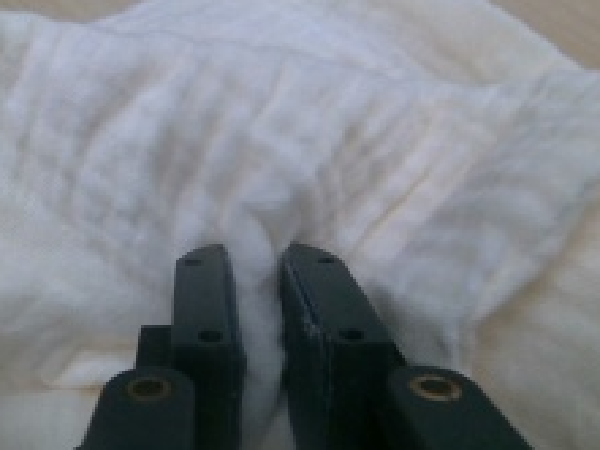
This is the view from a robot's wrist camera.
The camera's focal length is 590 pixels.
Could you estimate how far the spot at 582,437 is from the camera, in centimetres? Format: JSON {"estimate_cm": 9.2}
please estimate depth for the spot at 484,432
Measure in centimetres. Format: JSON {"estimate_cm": 6.4}
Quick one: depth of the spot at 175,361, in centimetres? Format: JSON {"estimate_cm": 7.4}
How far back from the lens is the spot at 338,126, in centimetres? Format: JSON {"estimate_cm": 13.0}
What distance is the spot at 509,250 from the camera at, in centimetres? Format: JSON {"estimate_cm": 10.4}
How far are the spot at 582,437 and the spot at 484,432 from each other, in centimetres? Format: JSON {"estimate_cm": 3.7}
